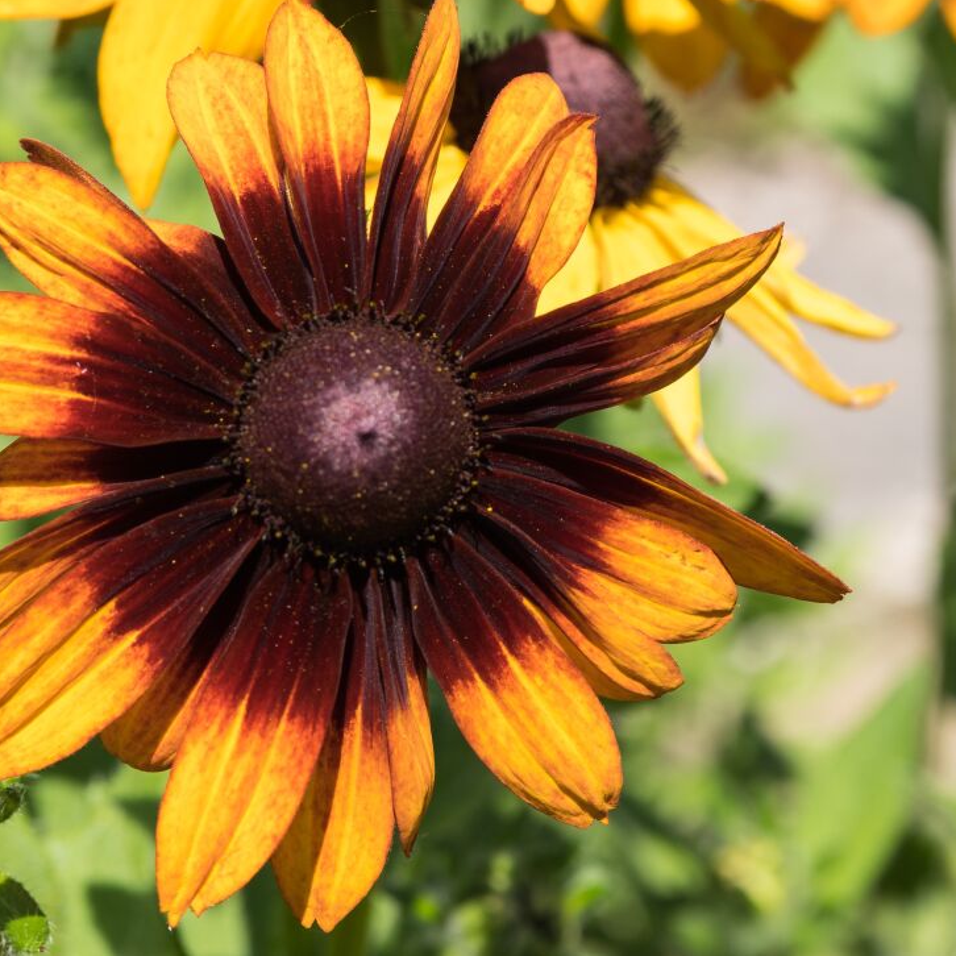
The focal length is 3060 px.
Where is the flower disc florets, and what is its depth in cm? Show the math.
Pixel: (356, 436)
Edge pixels: (333, 319), (379, 556)
Size in the image = √((379 − 333)² + (556 − 319)²) = 241 px
Real size ≈ 1.8 cm
Distance = focal length × real size / size in the image = 3060 × 1.8 / 241 = 22.9 cm
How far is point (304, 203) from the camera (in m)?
0.231
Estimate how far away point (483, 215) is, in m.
0.231
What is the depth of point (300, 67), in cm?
22.9
